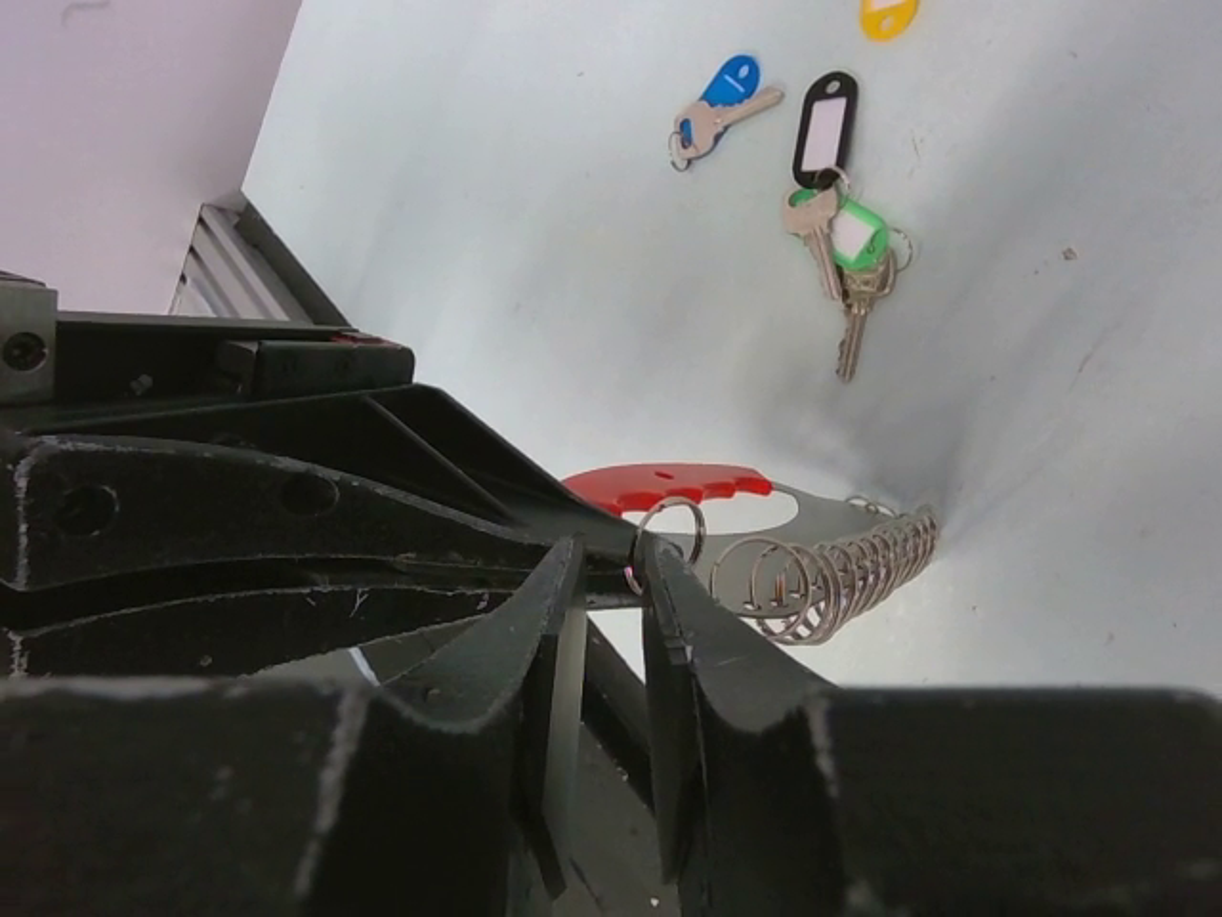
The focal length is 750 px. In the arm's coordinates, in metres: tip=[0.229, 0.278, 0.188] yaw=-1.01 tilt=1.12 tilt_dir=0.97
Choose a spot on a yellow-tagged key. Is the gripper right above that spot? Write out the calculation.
Yellow-tagged key: at (884, 29)
Spot straight below the gripper: (720, 543)
Offset right in the image ≈ 0.003 m
Offset up in the image ≈ 0.197 m
Image right, in the arm's axes = (cos(yaw), sin(yaw)) = (cos(-1.01), sin(-1.01)) = (0.532, -0.847)
Image up, in the arm's axes = (-sin(yaw), cos(yaw)) = (0.847, 0.532)
Move = offset right × image right + offset up × image up = 0.003 × (0.532, -0.847) + 0.197 × (0.847, 0.532) = (0.168, 0.102) m
New position = tip + move = (0.229, 0.278) + (0.168, 0.102) = (0.397, 0.380) m
Distance to move = √(0.168² + 0.102²) = 0.197 m
Lined up (within 0.02 m)? 0.197 ≥ 0.02, so no
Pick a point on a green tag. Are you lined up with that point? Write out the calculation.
Green tag: at (860, 230)
Spot straight below the gripper: (720, 543)
Offset right in the image ≈ -0.010 m, ignoring height (the point only appears right of the landing spot because of the viewpoint)
Offset up in the image ≈ 0.119 m
Image right, in the arm's axes = (cos(yaw), sin(yaw)) = (cos(-1.01), sin(-1.01)) = (0.532, -0.847)
Image up, in the arm's axes = (-sin(yaw), cos(yaw)) = (0.847, 0.532)
Move = offset right × image right + offset up × image up = -0.010 × (0.532, -0.847) + 0.119 × (0.847, 0.532) = (0.095, 0.072) m
New position = tip + move = (0.229, 0.278) + (0.095, 0.072) = (0.324, 0.350) m
Distance to move = √(0.095² + 0.072²) = 0.119 m
Lined up (within 0.02 m)? 0.119 ≥ 0.02, so no
